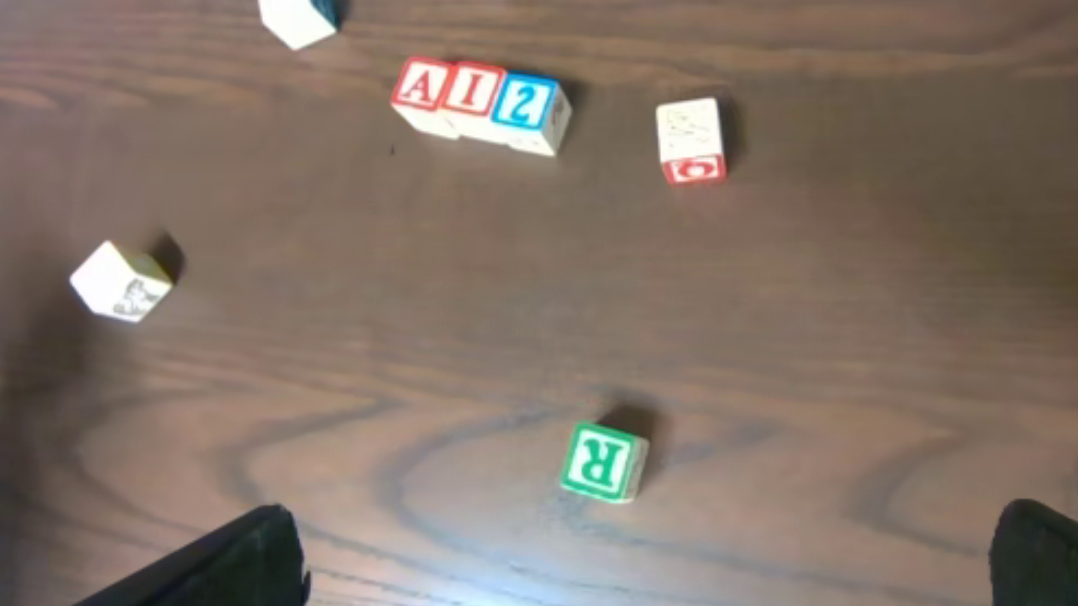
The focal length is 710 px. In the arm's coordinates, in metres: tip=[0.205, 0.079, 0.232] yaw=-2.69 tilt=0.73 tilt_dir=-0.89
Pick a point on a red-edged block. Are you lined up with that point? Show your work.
Red-edged block: pixel (692, 138)
Going straight down, the gripper lands at: (742, 517)
Error right in the picture: about -0.016 m
Error up in the picture: about 0.176 m
Picture right, in the arm's axes = (cos(yaw), sin(yaw)) = (cos(-2.69), sin(-2.69)) = (-0.900, -0.436)
Picture up, in the arm's axes = (-sin(yaw), cos(yaw)) = (0.436, -0.900)
Move = error right * picture right + error up * picture up = -0.016 * (-0.900, -0.436) + 0.176 * (0.436, -0.900) = (0.091, -0.151) m
Target = tip + move = (0.205, 0.079) + (0.091, -0.151) = (0.296, -0.072) m
Length of the move = sqrt(0.091^2 + (-0.151)^2) = 0.176 m
Lined up (within 0.02 m)? 0.176 >= 0.02, so no
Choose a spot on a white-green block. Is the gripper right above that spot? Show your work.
White-green block: pixel (123, 283)
Going straight down, the gripper lands at: (742, 517)
Error right in the picture: about -0.331 m
Error up in the picture: about 0.119 m
Picture right, in the arm's axes = (cos(yaw), sin(yaw)) = (cos(-2.69), sin(-2.69)) = (-0.900, -0.436)
Picture up, in the arm's axes = (-sin(yaw), cos(yaw)) = (0.436, -0.900)
Move = error right * picture right + error up * picture up = -0.331 * (-0.900, -0.436) + 0.119 * (0.436, -0.900) = (0.350, 0.037) m
Target = tip + move = (0.205, 0.079) + (0.350, 0.037) = (0.555, 0.116) m
Length of the move = sqrt(0.350^2 + 0.037^2) = 0.352 m
Lined up (within 0.02 m)? 0.352 >= 0.02, so no
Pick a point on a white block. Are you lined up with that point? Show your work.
White block: pixel (296, 7)
Going straight down, the gripper lands at: (742, 517)
Error right in the picture: about -0.247 m
Error up in the picture: about 0.282 m
Picture right, in the arm's axes = (cos(yaw), sin(yaw)) = (cos(-2.69), sin(-2.69)) = (-0.900, -0.436)
Picture up, in the arm's axes = (-sin(yaw), cos(yaw)) = (0.436, -0.900)
Move = error right * picture right + error up * picture up = -0.247 * (-0.900, -0.436) + 0.282 * (0.436, -0.900) = (0.345, -0.146) m
Target = tip + move = (0.205, 0.079) + (0.345, -0.146) = (0.550, -0.067) m
Length of the move = sqrt(0.345^2 + (-0.146)^2) = 0.375 m
Lined up (within 0.02 m)? 0.375 >= 0.02, so no
